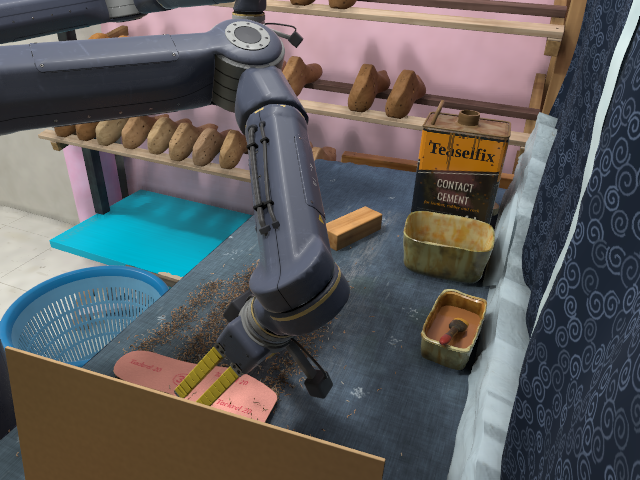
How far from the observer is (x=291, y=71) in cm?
148.1

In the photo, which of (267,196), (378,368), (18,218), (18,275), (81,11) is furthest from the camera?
(18,218)

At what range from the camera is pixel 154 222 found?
224.2 cm

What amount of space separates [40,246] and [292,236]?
8.452 ft

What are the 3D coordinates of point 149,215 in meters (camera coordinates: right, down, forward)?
(-0.762, -0.109, 2.294)

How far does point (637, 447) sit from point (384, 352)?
0.577m

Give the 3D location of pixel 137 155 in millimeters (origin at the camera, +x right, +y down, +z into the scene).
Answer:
(-638, -295, 1795)

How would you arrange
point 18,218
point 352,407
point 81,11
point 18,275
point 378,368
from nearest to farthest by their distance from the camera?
1. point 352,407
2. point 378,368
3. point 81,11
4. point 18,275
5. point 18,218

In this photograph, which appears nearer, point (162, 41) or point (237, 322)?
point (237, 322)

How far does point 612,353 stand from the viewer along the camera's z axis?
33.1cm

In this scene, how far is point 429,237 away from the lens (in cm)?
108.4

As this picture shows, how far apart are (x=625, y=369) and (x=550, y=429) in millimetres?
168

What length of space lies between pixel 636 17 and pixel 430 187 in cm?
59.0

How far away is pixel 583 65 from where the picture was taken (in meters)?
0.743

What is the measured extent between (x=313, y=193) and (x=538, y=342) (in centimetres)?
27.2

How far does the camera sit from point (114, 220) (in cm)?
224.4

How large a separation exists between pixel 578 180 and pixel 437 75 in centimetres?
118.8

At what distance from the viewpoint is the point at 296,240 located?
1.713 ft

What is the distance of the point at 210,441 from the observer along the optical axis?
0.351 meters

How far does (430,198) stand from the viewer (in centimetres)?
111.6

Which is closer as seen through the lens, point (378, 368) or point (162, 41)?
point (162, 41)

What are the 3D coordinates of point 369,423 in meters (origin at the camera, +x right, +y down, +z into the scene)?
(0.067, 0.250, 0.699)

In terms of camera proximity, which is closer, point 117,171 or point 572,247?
point 572,247
